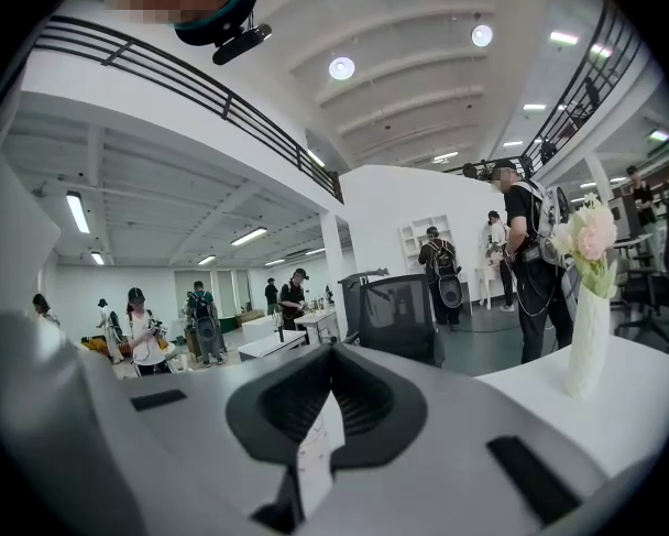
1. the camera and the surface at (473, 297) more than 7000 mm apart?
no
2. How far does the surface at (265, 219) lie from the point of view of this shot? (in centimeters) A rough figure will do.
roughly 364 cm
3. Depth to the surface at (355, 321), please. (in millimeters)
roughly 2530 mm
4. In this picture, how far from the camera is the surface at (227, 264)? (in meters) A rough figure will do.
roughly 6.09 m
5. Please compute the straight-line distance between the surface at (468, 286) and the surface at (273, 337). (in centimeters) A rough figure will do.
roughly 335 cm
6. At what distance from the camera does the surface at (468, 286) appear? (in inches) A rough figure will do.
roughly 103 in
